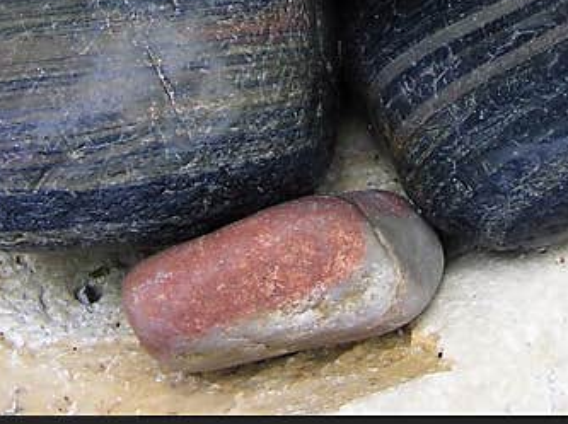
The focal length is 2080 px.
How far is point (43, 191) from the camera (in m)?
0.30
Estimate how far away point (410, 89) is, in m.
0.31
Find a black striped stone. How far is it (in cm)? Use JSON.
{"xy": [92, 36], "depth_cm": 30.5}
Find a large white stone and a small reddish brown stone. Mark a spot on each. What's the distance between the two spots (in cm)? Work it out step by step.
Large white stone: pixel (497, 326), depth ≈ 30.7 cm
Small reddish brown stone: pixel (284, 283), depth ≈ 29.5 cm
Offset across the image ≈ 3.2 cm
Depth offset = 30.7 - 29.5 = 1.2 cm
Distance = √(offset across the image² + depth offset²) = √(3.2² + 1.2²) = 3.4 cm
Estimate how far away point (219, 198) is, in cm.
30.9
